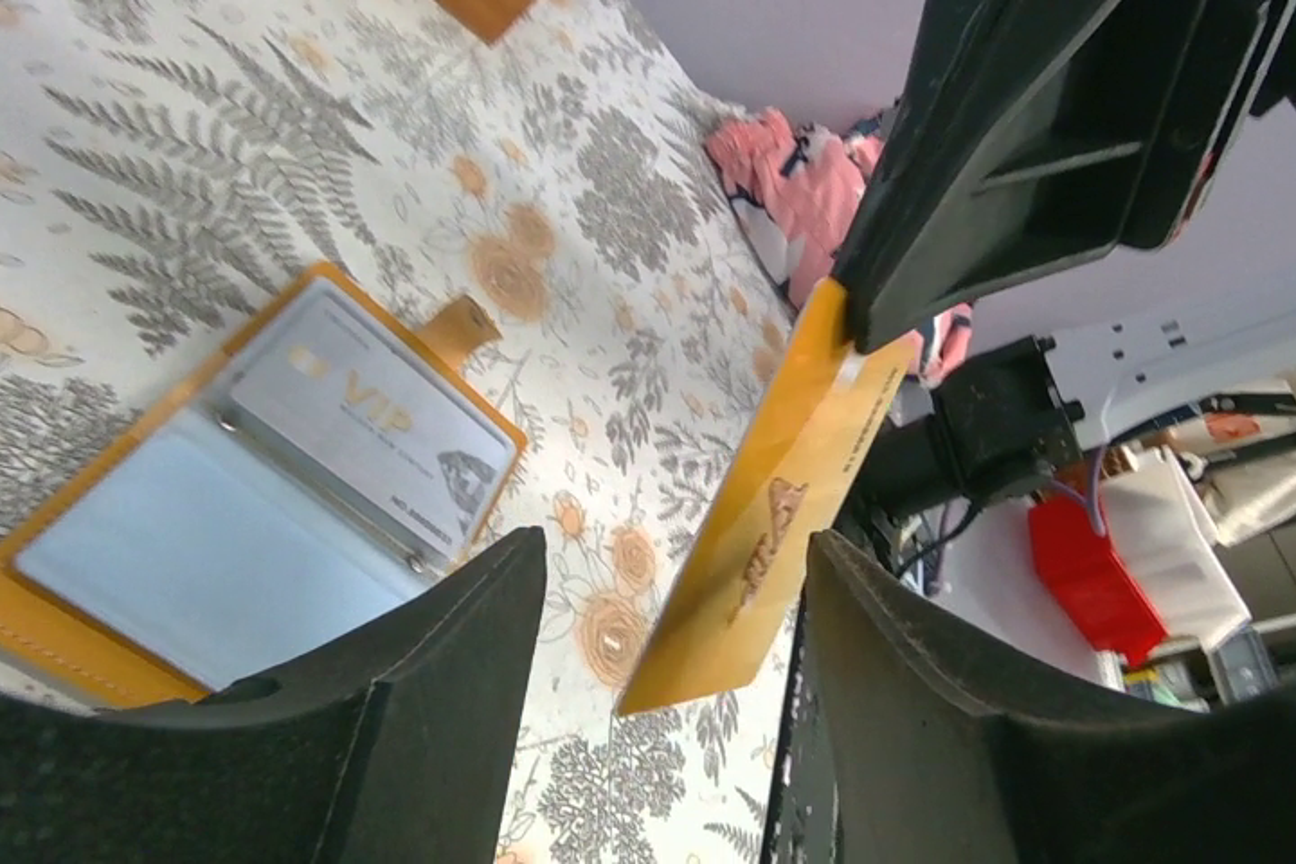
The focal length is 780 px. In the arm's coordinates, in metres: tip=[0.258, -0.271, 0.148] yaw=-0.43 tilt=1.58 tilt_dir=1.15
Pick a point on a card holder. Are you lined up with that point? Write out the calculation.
Card holder: at (236, 539)
Where the gripper would land if it went straight down: (676, 537)
Offset right in the picture ≈ -0.045 m
Offset up in the picture ≈ 0.038 m
Picture right, in the arm's axes = (cos(yaw), sin(yaw)) = (cos(-0.43), sin(-0.43)) = (0.909, -0.417)
Picture up, in the arm's axes = (-sin(yaw), cos(yaw)) = (0.417, 0.909)
Move = offset right · picture right + offset up · picture up = -0.045 · (0.909, -0.417) + 0.038 · (0.417, 0.909) = (-0.025, 0.053) m
Goal = tip + move = (0.258, -0.271) + (-0.025, 0.053) = (0.233, -0.218) m
Length of the move = √((-0.025)² + 0.053²) = 0.059 m
Lined up (within 0.02 m)? 0.059 ≥ 0.02, so no
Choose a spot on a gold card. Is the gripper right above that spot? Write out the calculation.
Gold card: at (825, 405)
Where the gripper would land if it went straight down: (676, 537)
Offset right in the picture ≈ 0.005 m
Offset up in the picture ≈ 0.017 m
Picture right, in the arm's axes = (cos(yaw), sin(yaw)) = (cos(-0.43), sin(-0.43)) = (0.909, -0.417)
Picture up, in the arm's axes = (-sin(yaw), cos(yaw)) = (0.417, 0.909)
Move = offset right · picture right + offset up · picture up = 0.005 · (0.909, -0.417) + 0.017 · (0.417, 0.909) = (0.012, 0.013) m
Goal = tip + move = (0.258, -0.271) + (0.012, 0.013) = (0.270, -0.258) m
Length of the move = √(0.012² + 0.013²) = 0.018 m
Lined up (within 0.02 m)? 0.018 < 0.02, so yes
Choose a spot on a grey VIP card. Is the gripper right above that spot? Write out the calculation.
Grey VIP card: at (337, 386)
Where the gripper would land if it went straight down: (676, 537)
Offset right in the picture ≈ -0.039 m
Offset up in the picture ≈ 0.094 m
Picture right, in the arm's axes = (cos(yaw), sin(yaw)) = (cos(-0.43), sin(-0.43)) = (0.909, -0.417)
Picture up, in the arm's axes = (-sin(yaw), cos(yaw)) = (0.417, 0.909)
Move = offset right · picture right + offset up · picture up = -0.039 · (0.909, -0.417) + 0.094 · (0.417, 0.909) = (0.004, 0.102) m
Goal = tip + move = (0.258, -0.271) + (0.004, 0.102) = (0.262, -0.169) m
Length of the move = √(0.004² + 0.102²) = 0.102 m
Lined up (within 0.02 m)? 0.102 ≥ 0.02, so no
